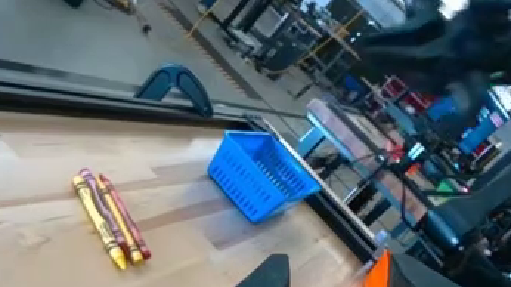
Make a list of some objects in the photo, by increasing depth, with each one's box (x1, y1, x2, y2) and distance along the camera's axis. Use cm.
- crayon: [72, 175, 127, 271], 37.9 cm
- blue plastic basket: [208, 132, 320, 223], 54.9 cm

